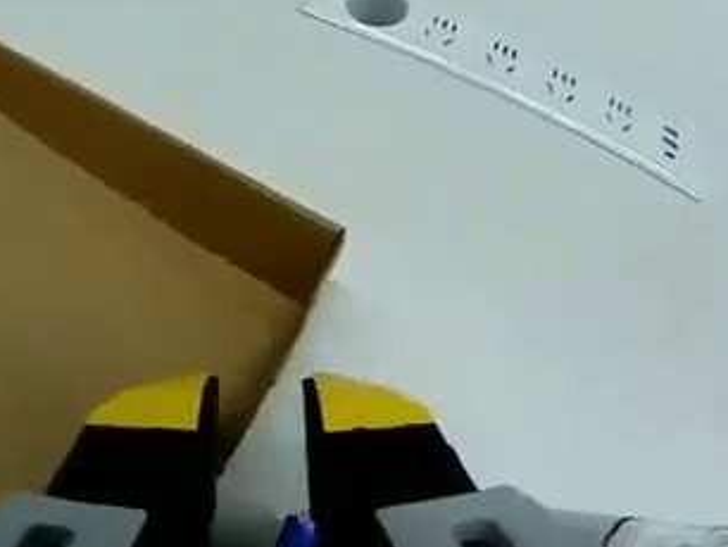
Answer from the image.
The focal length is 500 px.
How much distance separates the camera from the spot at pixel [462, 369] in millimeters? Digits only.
215
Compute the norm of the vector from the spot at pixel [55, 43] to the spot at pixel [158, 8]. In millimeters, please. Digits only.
74
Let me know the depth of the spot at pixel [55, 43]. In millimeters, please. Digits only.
251
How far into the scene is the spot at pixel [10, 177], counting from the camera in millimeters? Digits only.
187
